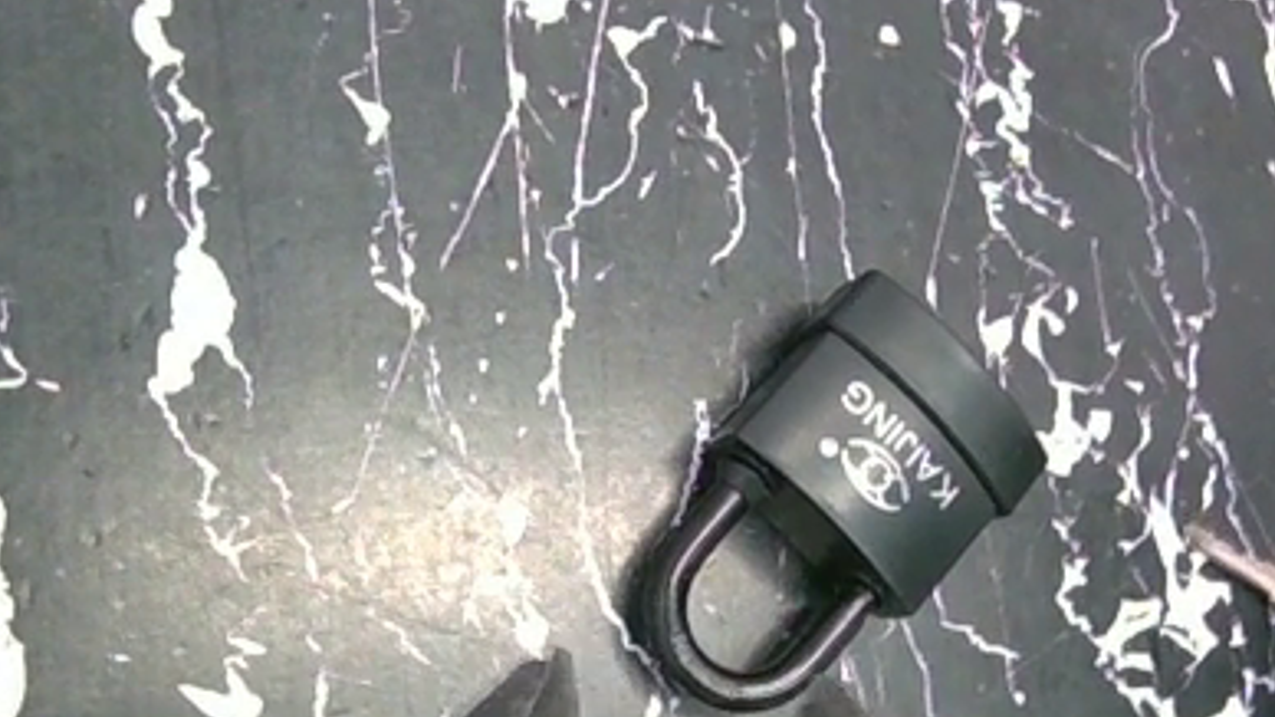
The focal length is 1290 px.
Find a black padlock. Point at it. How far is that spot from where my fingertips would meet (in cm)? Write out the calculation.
Where the fingertips would meet: pixel (676, 702), depth: about 14.9 cm
Black padlock: pixel (882, 448), depth: about 25.3 cm
Forward = object depth - fingertip depth = 25.3 - 14.9 = 10.4 cm
Right of the fingertips: about 3.9 cm
Down from the fingertips: about -3.6 cm
Distance = sqrt(forward^2 + right^2 + down^2) = sqrt(10.4^2 + 3.9^2 + (-3.6)^2) = 11.7 cm
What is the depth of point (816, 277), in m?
0.283
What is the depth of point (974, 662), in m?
0.287
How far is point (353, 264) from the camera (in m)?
0.245
